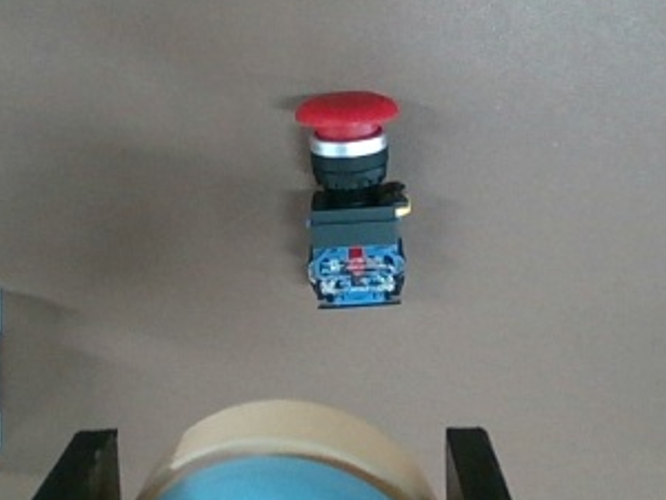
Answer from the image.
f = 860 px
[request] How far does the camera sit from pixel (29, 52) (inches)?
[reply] It's 13 in away.
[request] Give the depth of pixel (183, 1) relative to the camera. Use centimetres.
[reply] 32 cm from the camera.
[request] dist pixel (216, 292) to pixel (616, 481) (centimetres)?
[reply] Somewhere around 19 cm.
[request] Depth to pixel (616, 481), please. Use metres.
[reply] Its depth is about 0.38 m.
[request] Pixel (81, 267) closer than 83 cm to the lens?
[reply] yes
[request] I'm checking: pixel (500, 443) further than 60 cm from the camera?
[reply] no
